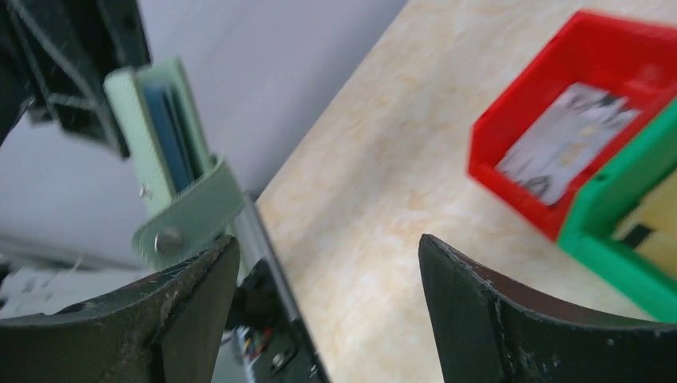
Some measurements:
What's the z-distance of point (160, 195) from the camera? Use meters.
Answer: 0.149 meters.
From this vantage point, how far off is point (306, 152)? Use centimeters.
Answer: 68.6 centimeters.
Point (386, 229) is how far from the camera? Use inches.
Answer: 18.7 inches.
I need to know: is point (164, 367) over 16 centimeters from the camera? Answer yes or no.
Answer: No.
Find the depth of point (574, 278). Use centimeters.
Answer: 30.7 centimeters.
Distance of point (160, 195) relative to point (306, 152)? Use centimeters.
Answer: 54.3 centimeters.
